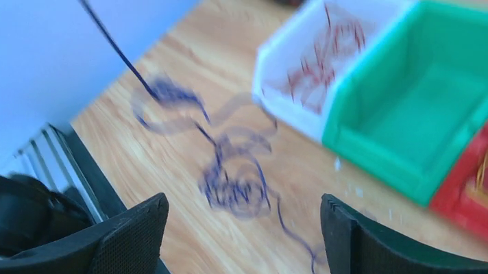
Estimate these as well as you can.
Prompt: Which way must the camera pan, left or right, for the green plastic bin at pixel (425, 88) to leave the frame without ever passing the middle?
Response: left

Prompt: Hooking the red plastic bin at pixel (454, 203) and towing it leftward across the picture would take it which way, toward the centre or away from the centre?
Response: toward the centre

